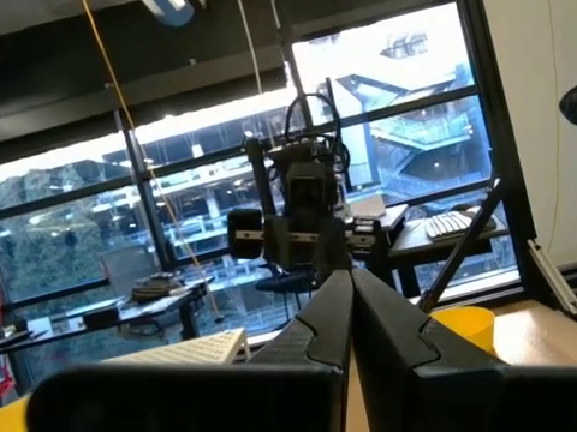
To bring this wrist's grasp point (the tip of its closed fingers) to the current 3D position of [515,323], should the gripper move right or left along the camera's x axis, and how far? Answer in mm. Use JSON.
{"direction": "right", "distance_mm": 372}

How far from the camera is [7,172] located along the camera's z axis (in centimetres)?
336.6

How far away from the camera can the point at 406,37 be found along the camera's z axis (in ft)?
10.223

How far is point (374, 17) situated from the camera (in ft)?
10.114

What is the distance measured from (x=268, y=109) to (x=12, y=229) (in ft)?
7.708

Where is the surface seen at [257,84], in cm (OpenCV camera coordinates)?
(-24.2, -106.6, 318.2)

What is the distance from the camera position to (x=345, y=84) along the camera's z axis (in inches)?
125.35

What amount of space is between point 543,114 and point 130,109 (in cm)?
313.9

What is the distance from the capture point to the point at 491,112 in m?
0.698

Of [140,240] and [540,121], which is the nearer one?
[540,121]

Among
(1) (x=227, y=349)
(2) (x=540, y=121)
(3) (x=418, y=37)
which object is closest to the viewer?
(1) (x=227, y=349)

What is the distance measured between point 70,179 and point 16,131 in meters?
0.509

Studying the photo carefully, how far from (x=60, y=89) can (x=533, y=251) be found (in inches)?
137.25

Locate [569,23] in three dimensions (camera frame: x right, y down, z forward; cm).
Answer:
(191.6, -131.9, 250.6)

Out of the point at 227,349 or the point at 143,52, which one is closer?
the point at 227,349

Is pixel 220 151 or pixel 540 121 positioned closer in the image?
pixel 540 121

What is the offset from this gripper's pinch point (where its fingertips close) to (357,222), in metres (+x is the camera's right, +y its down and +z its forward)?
(0.068, -0.012, 0.369)

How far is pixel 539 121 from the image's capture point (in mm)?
2561

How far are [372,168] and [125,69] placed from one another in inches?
82.96

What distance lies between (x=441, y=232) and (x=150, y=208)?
269.1cm

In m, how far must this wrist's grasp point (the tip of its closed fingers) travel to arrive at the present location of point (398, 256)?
1.127

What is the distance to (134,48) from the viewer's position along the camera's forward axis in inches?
123.02

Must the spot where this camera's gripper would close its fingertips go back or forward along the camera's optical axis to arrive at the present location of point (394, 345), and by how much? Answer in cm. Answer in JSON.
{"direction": "back", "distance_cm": 4.5}

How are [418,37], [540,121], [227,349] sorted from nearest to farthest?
1. [227,349]
2. [540,121]
3. [418,37]

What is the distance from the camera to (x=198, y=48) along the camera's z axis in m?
3.100

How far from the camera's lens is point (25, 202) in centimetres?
336.7

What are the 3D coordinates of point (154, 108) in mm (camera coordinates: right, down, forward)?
(-1088, -879, 3260)
